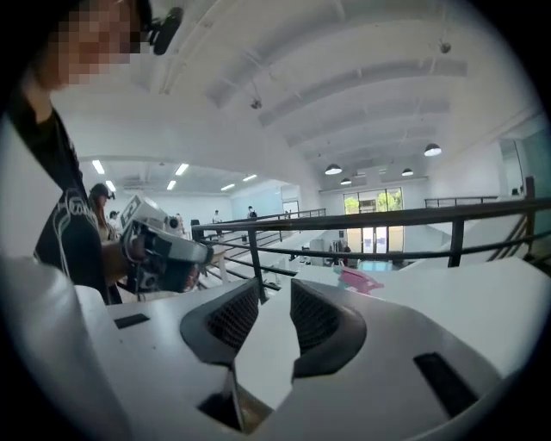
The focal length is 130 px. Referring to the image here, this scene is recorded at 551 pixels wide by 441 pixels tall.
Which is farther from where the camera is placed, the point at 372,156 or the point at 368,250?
the point at 368,250

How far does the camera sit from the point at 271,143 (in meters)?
4.142

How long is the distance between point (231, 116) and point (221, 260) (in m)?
3.528

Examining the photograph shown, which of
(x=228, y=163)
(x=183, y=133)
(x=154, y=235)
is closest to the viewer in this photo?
(x=154, y=235)

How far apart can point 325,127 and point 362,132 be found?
1467mm

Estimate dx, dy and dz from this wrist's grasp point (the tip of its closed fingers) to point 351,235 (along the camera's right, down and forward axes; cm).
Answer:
(491.3, 107.0, 751.1)

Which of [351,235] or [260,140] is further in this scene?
[351,235]

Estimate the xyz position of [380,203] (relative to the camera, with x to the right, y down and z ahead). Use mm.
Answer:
(6056, -834, 6303)

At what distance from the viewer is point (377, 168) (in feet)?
17.344

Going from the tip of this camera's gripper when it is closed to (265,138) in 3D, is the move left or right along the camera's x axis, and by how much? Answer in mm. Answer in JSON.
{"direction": "left", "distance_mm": 316}

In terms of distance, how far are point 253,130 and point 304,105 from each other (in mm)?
1635

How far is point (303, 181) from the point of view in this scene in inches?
237.86

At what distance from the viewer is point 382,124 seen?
10.315 feet

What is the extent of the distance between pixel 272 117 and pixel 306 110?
1028mm

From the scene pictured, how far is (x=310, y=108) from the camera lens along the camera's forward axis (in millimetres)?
3080

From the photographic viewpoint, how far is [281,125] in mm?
3842

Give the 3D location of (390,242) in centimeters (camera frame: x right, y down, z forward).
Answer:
(673.3, 142.7, 607.5)

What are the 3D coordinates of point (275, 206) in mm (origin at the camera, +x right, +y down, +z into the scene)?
(-16, -614, 6689)

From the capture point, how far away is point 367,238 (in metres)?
7.064

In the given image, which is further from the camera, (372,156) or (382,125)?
(372,156)

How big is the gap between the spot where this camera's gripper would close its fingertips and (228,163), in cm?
354.0

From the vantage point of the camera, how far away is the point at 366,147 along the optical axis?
4.634 m

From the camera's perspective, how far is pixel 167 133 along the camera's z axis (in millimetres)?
1813

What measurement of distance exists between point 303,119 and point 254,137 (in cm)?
170.3

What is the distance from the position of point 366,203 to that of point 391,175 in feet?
6.988

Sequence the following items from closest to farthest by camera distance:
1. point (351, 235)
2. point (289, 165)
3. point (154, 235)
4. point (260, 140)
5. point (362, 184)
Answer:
point (154, 235)
point (260, 140)
point (289, 165)
point (362, 184)
point (351, 235)

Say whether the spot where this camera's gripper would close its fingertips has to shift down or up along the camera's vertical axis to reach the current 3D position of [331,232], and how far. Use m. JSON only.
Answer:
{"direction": "down", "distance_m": 0.931}
